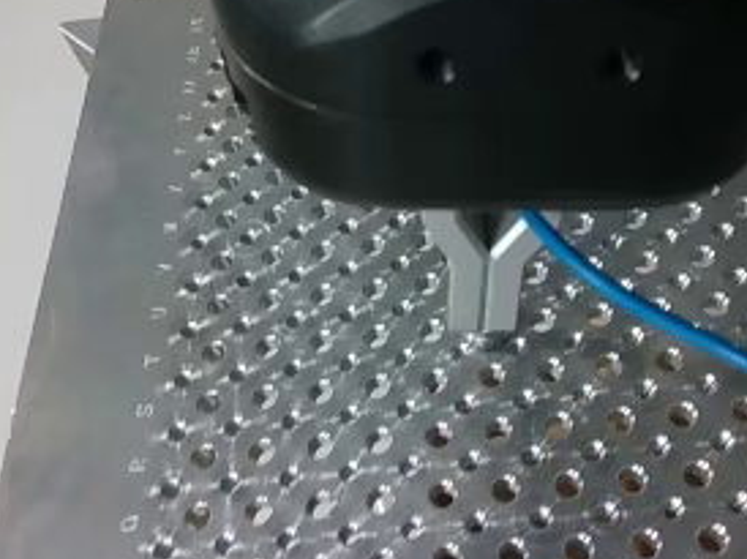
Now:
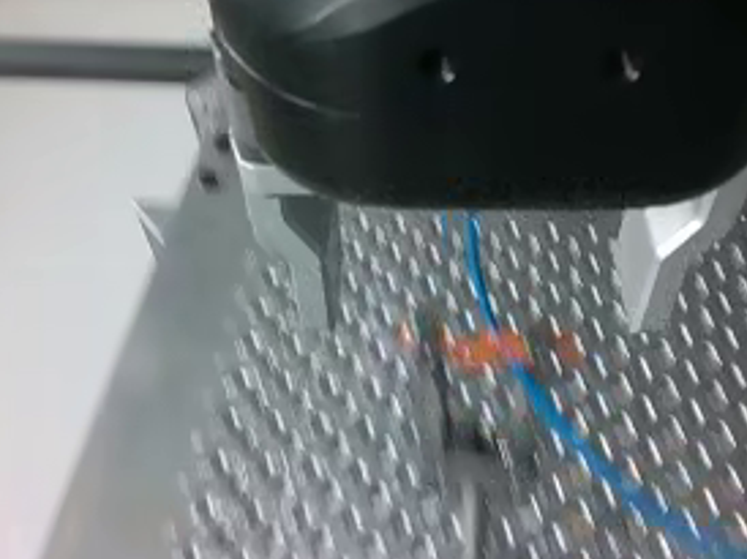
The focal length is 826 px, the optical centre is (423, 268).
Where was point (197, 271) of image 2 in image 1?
[138, 70]
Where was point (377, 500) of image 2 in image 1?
[373, 252]
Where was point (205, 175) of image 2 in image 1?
out of view
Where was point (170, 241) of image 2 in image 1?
[103, 46]
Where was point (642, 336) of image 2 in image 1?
hidden
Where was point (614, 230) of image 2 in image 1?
out of view
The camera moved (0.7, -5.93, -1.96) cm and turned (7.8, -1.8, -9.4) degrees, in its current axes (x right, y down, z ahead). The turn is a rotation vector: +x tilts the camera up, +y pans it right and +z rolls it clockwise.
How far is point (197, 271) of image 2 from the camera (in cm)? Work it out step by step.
Same point in image 1: (138, 70)
Lens distortion: small
Corrected for the turn = (138, 70) rotated by (-7.8, 1.8, 9.4) degrees = (199, 147)
Parallax in y = 147 − 271 = -124 px
Pixels from centre = 147 − 268 = -121 px
Depth = (focal length × move down − pixels from centre × move ahead) / parallax = (826 × (-5.93) − (-121) × (-1.96)) / (-124) = (-4898.18 − 237.16) / (-124) = -5135.34 / (-124) = 41.4 cm
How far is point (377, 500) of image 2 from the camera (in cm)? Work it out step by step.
Same point in image 1: (373, 252)
Lens distortion: small
Corrected for the turn = (373, 252) rotated by (-7.8, 1.8, 9.4) degrees = (393, 358)
Parallax in y = 358 − 500 = -142 px
Pixels from centre = 358 − 268 = 90 px
Depth = (focal length × move down − pixels from centre × move ahead) / parallax = (826 × (-5.93) − 90 × (-1.96)) / (-142) = (-4898.18 − (-176.4)) / (-142) = -4721.78 / (-142) = 33.3 cm
